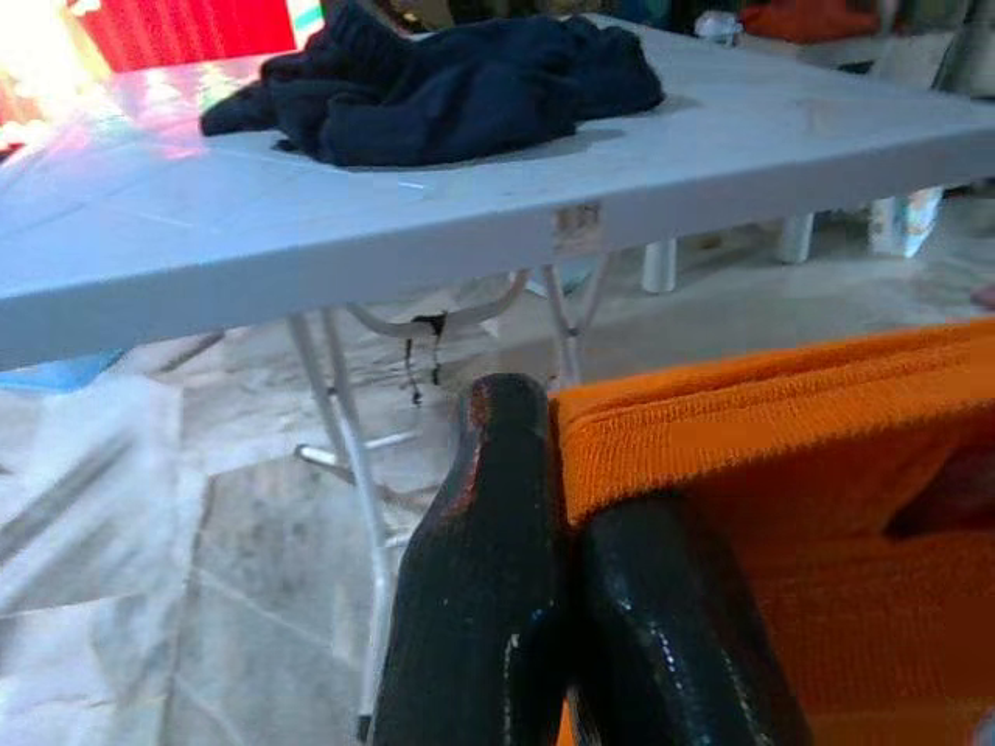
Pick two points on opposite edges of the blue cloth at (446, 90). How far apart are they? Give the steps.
Physical size: about 32.4 cm
Edge pixels: (261, 78), (657, 105)
Size in pixels = sqrt((657 - 261)^2 + (105 - 78)^2) = 397 px
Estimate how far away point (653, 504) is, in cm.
6.2
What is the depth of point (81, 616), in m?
1.021
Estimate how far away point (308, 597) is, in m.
1.030
